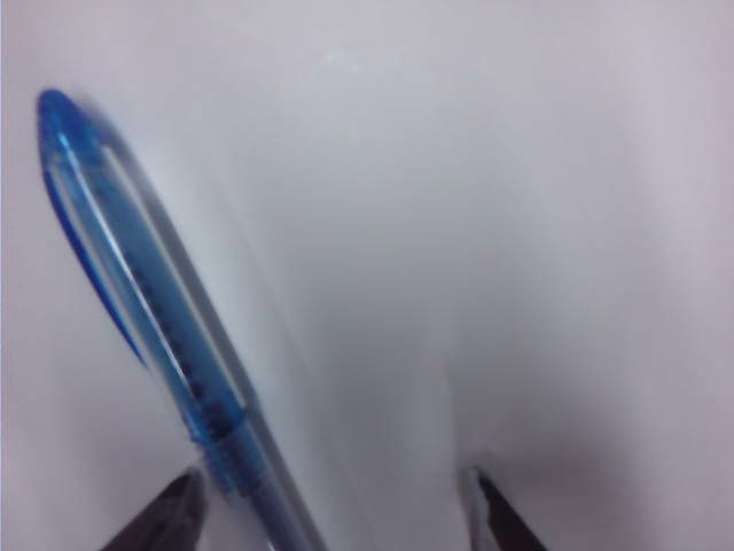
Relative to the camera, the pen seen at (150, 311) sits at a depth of 10.2 cm.
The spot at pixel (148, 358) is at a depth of 10.4 cm.
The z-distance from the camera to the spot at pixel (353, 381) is 11.4 cm.
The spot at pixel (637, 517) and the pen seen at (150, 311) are 11.3 cm apart.
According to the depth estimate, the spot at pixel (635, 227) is 10.7 cm from the camera.
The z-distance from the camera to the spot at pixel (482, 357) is 11.2 cm.
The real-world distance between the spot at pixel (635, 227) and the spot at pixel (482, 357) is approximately 4.1 cm.
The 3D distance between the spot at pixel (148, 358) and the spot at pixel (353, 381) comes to 4.2 cm.
